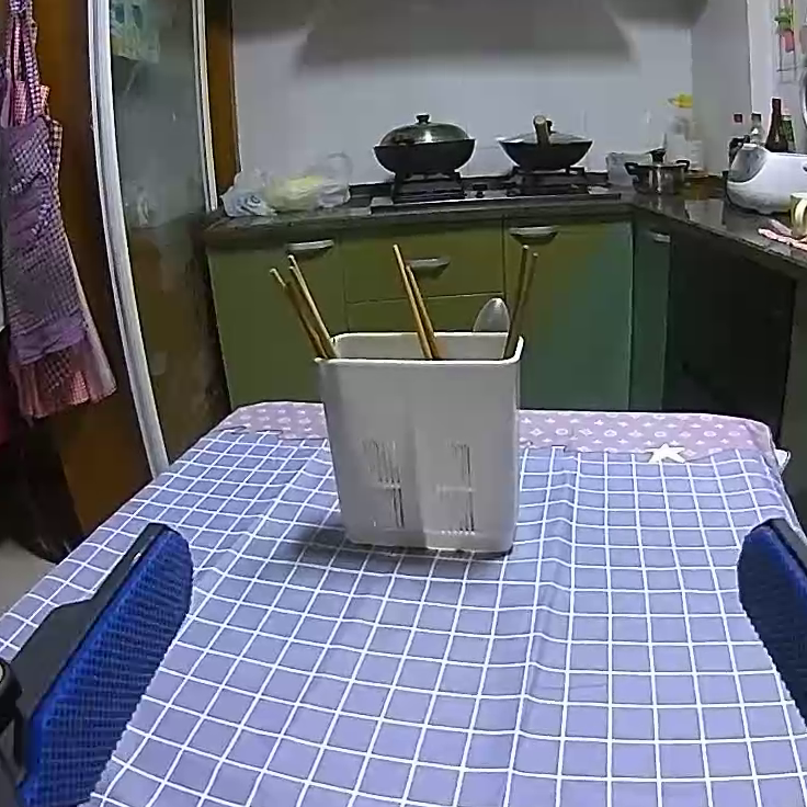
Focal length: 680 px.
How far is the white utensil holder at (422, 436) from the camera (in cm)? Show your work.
True span ≈ 13.9 cm
Opposite edges: (329, 437), (516, 443)
Apparent span = √((516 - 329)² + (443 - 437)²) = 187 px
Distance = focal length × true span / apparent span = 680 × 13.9 / 187 = 50.5 cm
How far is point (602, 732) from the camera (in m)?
0.330
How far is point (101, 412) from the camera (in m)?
1.486
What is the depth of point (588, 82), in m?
2.391
